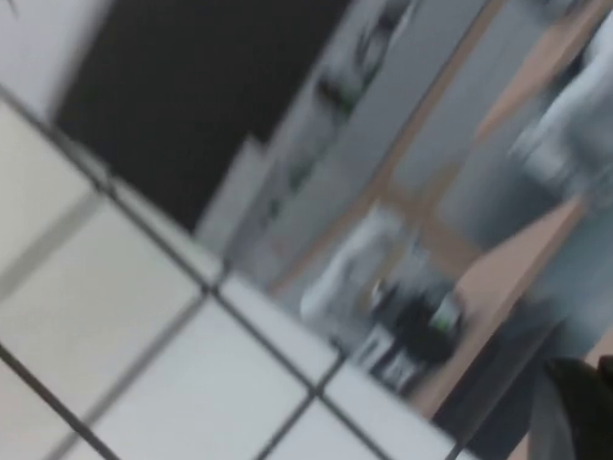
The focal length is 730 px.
If I drew a straight line from pixel column 191, row 257 to pixel column 348, row 394, how long would it be (m)? Tell me briefly. Pixel column 191, row 257 and pixel column 348, row 394 sit about 0.061 metres from each other.
What's the 3D distance pixel column 489, row 168 to pixel column 437, row 302 (m)? Tell me briefly. Taking depth into account, pixel column 489, row 168 and pixel column 437, row 302 are 0.049 metres apart.
Check whether the distance from the camera to pixel column 489, row 168 exceeds 0.54 metres. Answer yes or no. No
Calculate the distance from pixel column 441, row 150 to pixel column 29, row 21. I need it in m. Tell me briefly. Pixel column 441, row 150 and pixel column 29, row 21 are 0.132 metres apart.
Depth to pixel column 29, row 21, please. I need it in m. Tell me briefly. Along the camera's viewing axis, pixel column 29, row 21 is 0.218 metres out.
Find the depth of pixel column 437, row 302. I need it in m. Tell me briefly. The range from the camera to pixel column 437, row 302 is 0.225 metres.
In this image, is pixel column 191, row 257 over 0.5 metres away from the camera? Answer yes or no. No
